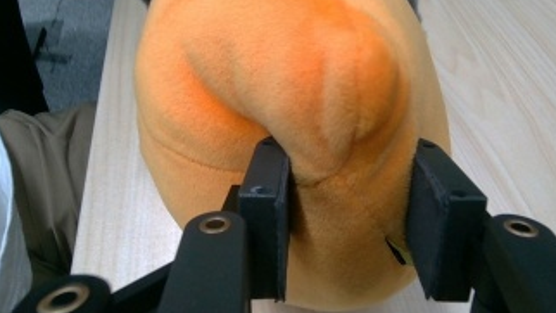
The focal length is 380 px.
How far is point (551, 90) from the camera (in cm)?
25.7
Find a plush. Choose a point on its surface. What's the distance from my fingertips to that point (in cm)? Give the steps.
Where the fingertips would meet: pixel (336, 158), depth ≈ 11.2 cm
Plush: pixel (284, 52), depth ≈ 7.6 cm
Forward = object depth - fingertip depth = 7.6 - 11.2 = -3.6 cm
Right of the fingertips ≈ -1.3 cm
Down from the fingertips ≈ -2.3 cm
Total distance = √(forward² + right² + down²) = √((-3.6)² + (-1.3)² + (-2.3)²) = 4.5 cm
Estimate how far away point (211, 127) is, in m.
0.09
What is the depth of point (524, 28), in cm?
30.0
